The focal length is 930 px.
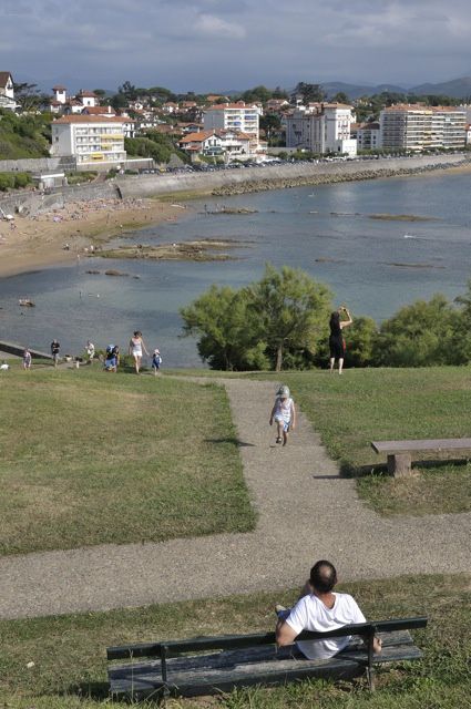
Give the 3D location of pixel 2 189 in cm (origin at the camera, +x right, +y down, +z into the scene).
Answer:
(-1892, -1338, 7575)

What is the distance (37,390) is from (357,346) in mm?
14733

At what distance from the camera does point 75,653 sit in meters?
6.16

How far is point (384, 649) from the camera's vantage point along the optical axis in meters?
5.42

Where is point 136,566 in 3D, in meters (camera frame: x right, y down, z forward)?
(-0.83, 1.79, 7.86)

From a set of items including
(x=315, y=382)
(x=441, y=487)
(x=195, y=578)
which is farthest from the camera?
(x=315, y=382)

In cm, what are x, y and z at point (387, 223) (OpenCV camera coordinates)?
(1196, -1035, 7344)

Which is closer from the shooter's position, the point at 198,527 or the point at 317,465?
the point at 198,527

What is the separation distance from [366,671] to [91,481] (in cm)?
519

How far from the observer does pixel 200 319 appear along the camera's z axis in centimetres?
2642

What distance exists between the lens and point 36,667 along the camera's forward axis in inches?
234

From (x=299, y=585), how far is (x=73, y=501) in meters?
2.99

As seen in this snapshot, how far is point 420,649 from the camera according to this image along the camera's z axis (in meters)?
5.62

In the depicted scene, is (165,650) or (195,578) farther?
(195,578)

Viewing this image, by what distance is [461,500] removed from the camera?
898cm

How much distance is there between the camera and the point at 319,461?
34.8ft

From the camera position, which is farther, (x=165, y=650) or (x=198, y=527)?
(x=198, y=527)

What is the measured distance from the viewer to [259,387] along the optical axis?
15133 millimetres

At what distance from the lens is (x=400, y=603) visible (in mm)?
6660

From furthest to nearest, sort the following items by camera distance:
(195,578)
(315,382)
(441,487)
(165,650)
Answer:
(315,382) > (441,487) > (195,578) > (165,650)

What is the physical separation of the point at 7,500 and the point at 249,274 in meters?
39.8

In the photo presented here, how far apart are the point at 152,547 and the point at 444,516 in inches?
106

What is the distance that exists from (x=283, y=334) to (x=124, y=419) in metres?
13.4
